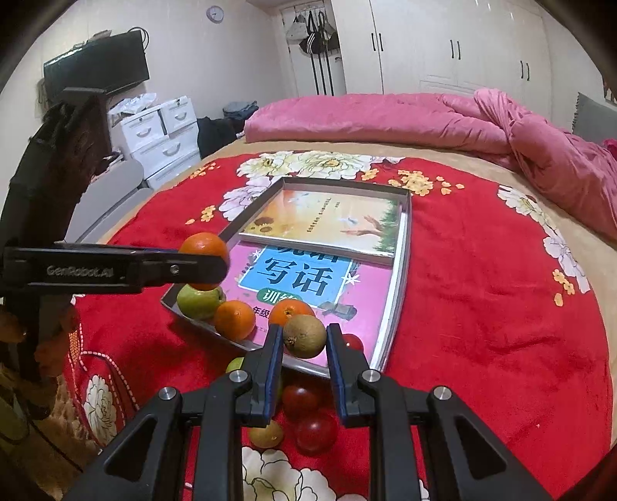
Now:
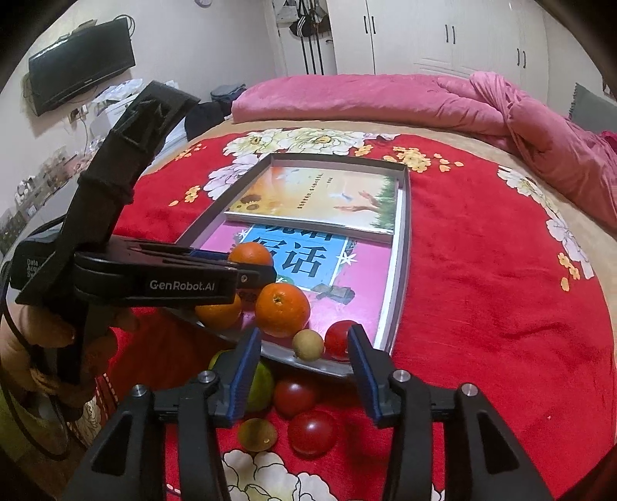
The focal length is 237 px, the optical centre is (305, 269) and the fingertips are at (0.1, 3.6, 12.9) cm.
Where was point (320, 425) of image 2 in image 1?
[322, 425]
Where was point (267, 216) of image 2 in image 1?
[279, 239]
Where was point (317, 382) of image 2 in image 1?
[320, 387]
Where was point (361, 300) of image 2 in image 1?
[362, 316]
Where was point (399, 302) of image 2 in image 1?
[396, 318]
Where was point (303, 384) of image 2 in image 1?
[308, 388]
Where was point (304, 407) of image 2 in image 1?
[308, 409]
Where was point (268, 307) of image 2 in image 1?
[279, 320]
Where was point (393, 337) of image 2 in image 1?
[388, 350]
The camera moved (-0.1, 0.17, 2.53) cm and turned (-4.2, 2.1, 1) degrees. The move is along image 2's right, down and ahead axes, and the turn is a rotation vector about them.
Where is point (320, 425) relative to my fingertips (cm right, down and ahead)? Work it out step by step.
In image 1: (322, 425)
Lens distortion: too large to triangulate
Depth ≈ 12.3 cm
Right of the camera ≈ 0.9 cm
Down from the camera ≈ 9.6 cm
From the fingertips = (right, down, depth) − fingertips = (0.9, 9.6, 12.3) − (0.1, 3.6, 12.9) = (0.8, 6.0, -0.6) cm
Would closing now pinch that exact spot? no
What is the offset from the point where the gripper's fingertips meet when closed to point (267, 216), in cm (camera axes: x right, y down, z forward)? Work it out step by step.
In image 1: (279, 239)
Lens distortion: small
Corrected for the turn = (279, 239) rotated by (4.2, -2.1, -1) degrees = (269, 222)
Parallax in y = 222 − 216 = 6 px, too small to triangulate
Depth ≈ 26.7 cm
Right of the camera ≈ -4.4 cm
Down from the camera ≈ -6.1 cm
From the fingertips = (right, down, depth) − fingertips = (-4.4, -6.1, 26.7) − (0.1, 3.6, 12.9) = (-4.5, -9.7, 13.8) cm
Would closing now pinch that exact spot? no
